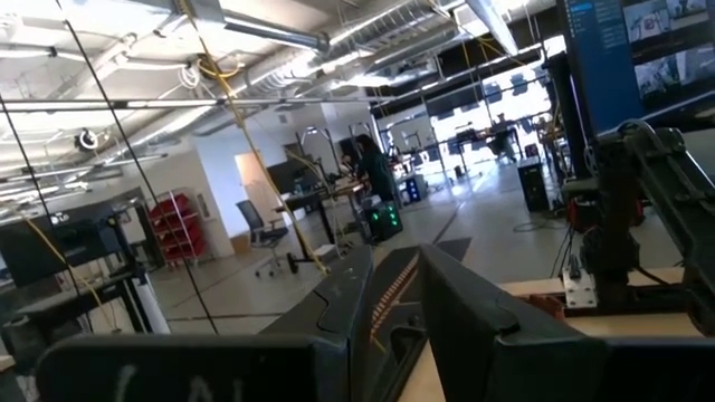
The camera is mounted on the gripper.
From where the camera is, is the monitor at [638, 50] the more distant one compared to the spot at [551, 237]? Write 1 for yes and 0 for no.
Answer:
0
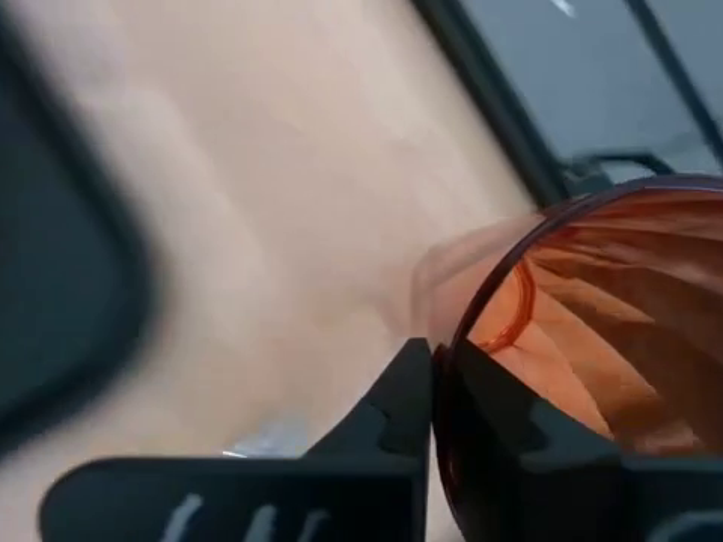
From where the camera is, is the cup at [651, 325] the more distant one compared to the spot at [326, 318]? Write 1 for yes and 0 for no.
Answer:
0
